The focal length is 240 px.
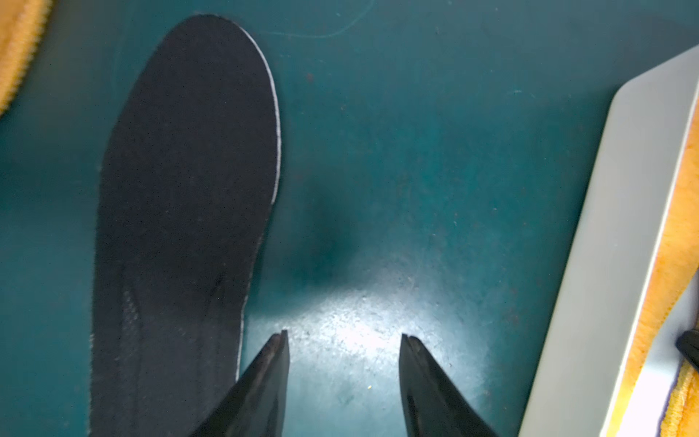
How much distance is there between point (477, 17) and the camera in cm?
13.5

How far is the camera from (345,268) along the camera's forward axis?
0.136 m

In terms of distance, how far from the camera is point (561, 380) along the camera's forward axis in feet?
0.439

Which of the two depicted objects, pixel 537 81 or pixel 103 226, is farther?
pixel 537 81

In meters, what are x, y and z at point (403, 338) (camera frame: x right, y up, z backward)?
(0.022, -0.045, -0.093)

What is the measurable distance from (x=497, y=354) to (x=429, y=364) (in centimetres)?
10.6

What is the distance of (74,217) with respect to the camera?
121mm

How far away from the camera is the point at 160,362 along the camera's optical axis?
12.4cm

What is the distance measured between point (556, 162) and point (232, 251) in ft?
0.625

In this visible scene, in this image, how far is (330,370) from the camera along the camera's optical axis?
13.8 cm

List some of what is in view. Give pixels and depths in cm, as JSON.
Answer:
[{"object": "black insole", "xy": [181, 226], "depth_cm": 12.3}]

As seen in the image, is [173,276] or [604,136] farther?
[604,136]

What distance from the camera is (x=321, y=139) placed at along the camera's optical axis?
13.0 centimetres

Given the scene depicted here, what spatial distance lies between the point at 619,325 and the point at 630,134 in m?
0.092

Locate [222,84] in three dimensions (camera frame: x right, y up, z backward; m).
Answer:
(-0.061, 0.059, -0.119)

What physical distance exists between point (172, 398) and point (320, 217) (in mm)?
116

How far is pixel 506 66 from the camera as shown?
139 millimetres
